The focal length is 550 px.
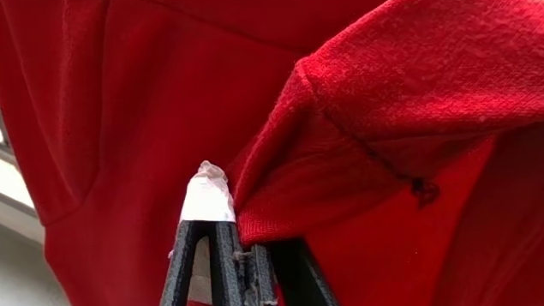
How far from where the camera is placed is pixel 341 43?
11.6cm

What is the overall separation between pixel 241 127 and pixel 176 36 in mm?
29

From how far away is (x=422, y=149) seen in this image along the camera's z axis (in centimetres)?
11.6

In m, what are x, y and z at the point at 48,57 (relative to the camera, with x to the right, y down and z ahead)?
(-0.069, -0.030, 0.165)

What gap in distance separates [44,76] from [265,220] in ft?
0.31

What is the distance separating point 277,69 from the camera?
0.14 meters

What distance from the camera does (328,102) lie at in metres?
0.11

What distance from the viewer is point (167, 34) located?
0.14 meters

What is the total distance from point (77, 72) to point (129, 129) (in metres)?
0.02

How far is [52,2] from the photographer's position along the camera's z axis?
0.16m

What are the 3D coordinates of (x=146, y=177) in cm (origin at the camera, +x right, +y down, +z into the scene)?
(-3.8, 0.7, 16.1)

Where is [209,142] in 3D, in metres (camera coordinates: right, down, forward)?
(-0.017, -0.003, 0.150)

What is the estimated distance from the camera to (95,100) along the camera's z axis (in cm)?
15.9

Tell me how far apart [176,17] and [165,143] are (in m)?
0.03

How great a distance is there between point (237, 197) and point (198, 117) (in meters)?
0.03

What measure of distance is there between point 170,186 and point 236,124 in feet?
0.09

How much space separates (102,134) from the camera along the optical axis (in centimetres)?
16.5

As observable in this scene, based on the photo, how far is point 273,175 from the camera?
4.80 inches
